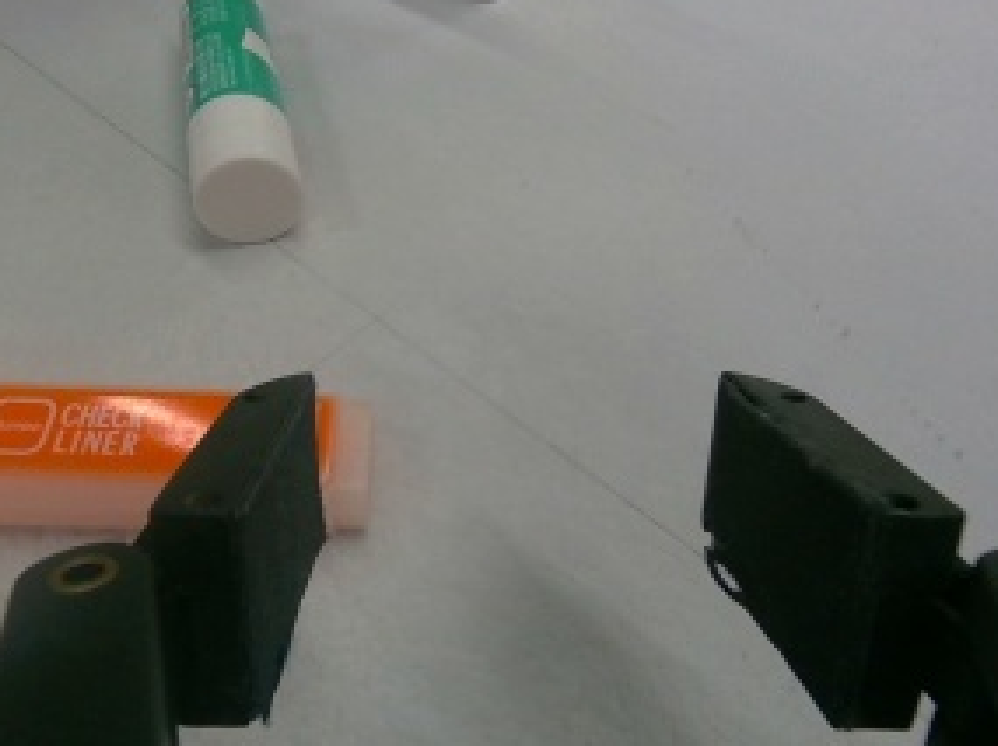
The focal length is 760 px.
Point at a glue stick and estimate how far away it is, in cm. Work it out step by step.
Position in the image: (239, 138)
Edges: (188, 108), (278, 101)
Apparent size = √((278 − 188)² + (108 − 101)²) = 90 px
True size ≈ 2.2 cm
Depth = focal length × true size ÷ apparent size = 760 × 2.2 ÷ 90 = 18.6 cm
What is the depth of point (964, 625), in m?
0.066
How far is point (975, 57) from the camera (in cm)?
24.6
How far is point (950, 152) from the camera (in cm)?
21.6
